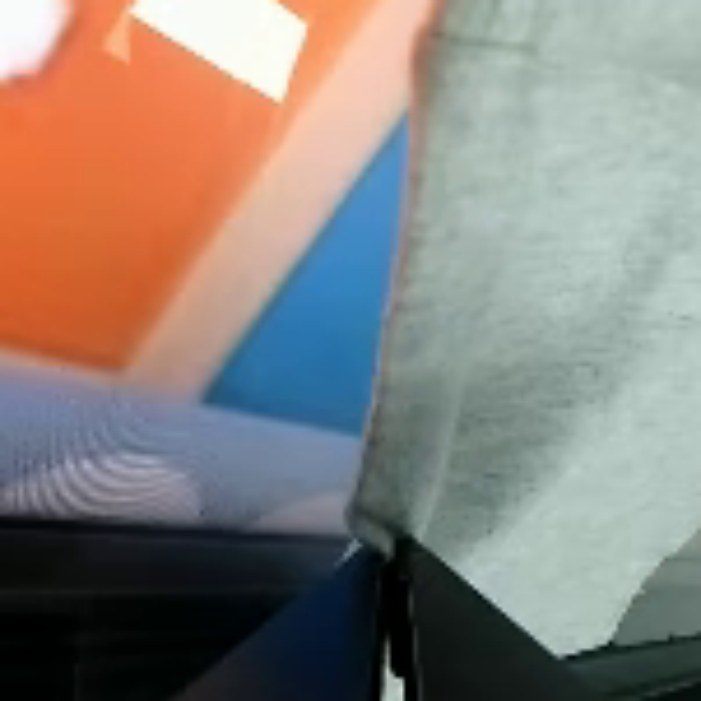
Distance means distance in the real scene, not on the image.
- line length pixel column 192, row 25 to pixel column 58, row 494: 68 mm
- pixel column 382, row 48 to pixel column 11, row 392 straight line: 60 mm
- lens-to-pixel column 192, row 25 distance: 114 mm
- camera range to pixel column 113, row 313: 135 mm
- pixel column 382, row 48 z distance from camera: 132 mm
- viewer distance to pixel column 48, row 475: 147 mm
- depth at pixel column 215, row 183: 130 mm
